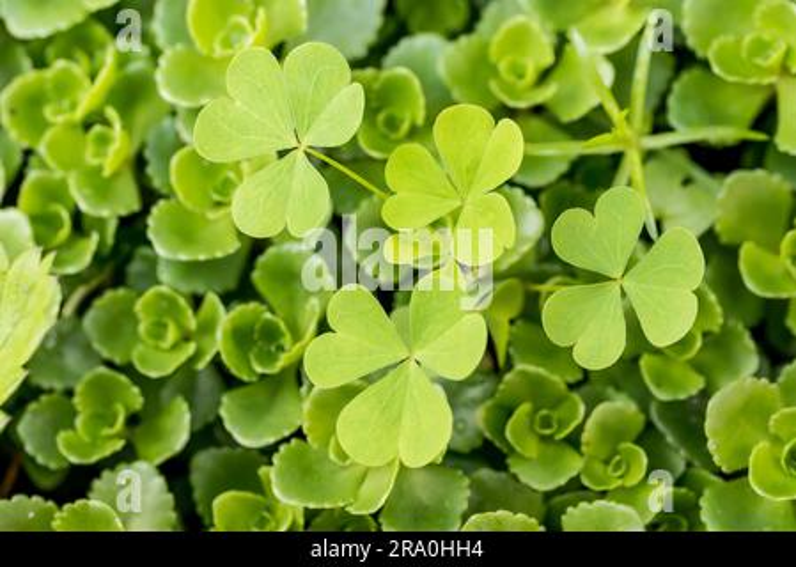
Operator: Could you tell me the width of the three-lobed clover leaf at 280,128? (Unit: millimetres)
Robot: I'd say 22 mm.
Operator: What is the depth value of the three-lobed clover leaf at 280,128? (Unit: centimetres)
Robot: Around 21.1 cm.
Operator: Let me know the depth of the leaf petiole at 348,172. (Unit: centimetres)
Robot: Roughly 21.0 cm.
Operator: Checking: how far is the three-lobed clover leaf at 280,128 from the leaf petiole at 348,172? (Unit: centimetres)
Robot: My estimate is 0.9 cm.
